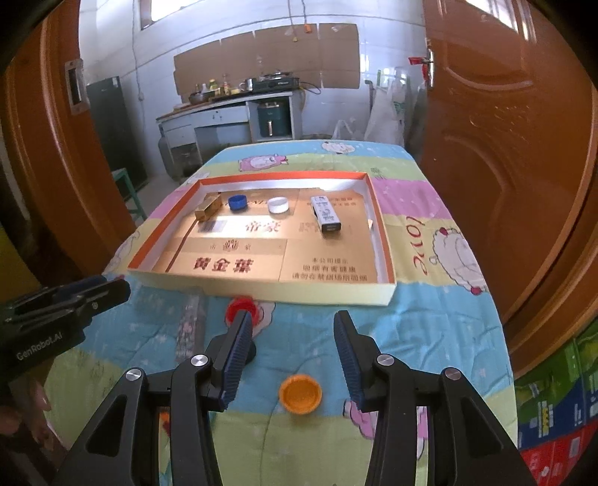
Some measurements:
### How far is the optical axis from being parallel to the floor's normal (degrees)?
49°

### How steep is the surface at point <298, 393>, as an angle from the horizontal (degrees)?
9°

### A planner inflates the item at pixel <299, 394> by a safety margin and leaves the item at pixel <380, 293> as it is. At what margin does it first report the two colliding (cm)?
7.0 centimetres

